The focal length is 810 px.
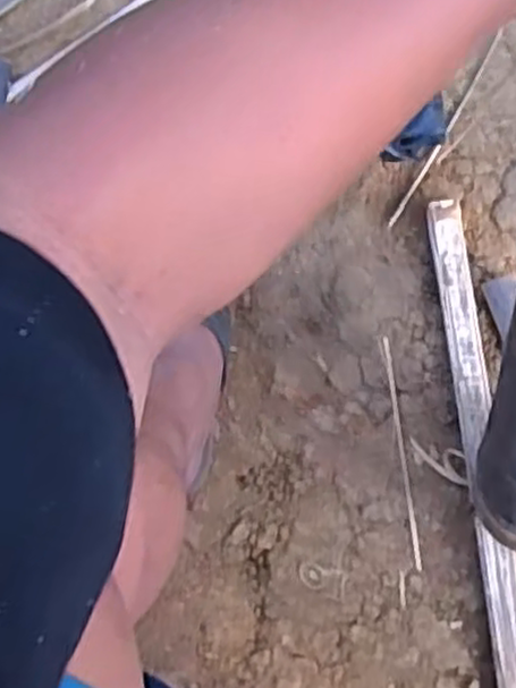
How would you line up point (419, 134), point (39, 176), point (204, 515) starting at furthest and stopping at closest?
point (204, 515) > point (419, 134) > point (39, 176)

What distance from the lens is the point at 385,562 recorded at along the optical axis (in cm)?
69.3

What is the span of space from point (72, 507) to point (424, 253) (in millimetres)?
582

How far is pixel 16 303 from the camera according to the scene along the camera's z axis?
0.618ft

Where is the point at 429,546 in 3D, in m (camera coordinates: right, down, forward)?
(0.140, 0.159, 0.691)

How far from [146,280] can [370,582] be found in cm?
52.1

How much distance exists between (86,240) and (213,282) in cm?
5.0

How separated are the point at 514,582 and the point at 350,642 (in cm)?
13.6

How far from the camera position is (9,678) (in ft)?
0.554

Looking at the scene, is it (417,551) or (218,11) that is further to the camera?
(417,551)

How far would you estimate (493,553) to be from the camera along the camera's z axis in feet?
2.183

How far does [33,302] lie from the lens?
0.625 ft

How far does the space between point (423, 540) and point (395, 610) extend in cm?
5.7

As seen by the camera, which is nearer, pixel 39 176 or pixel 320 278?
pixel 39 176

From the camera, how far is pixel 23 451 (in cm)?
17.8

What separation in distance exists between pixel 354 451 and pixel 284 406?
7.0 cm

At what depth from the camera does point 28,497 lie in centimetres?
17.4

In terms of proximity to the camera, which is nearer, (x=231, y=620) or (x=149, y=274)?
(x=149, y=274)

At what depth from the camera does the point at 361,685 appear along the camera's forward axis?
68.2cm

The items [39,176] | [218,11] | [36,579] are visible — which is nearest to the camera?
[36,579]

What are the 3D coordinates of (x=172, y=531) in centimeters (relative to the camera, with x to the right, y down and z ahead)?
(-3.8, 8.2, 39.9)

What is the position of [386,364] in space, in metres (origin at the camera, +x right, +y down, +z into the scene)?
(0.111, 0.015, 0.713)

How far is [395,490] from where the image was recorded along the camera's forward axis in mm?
698
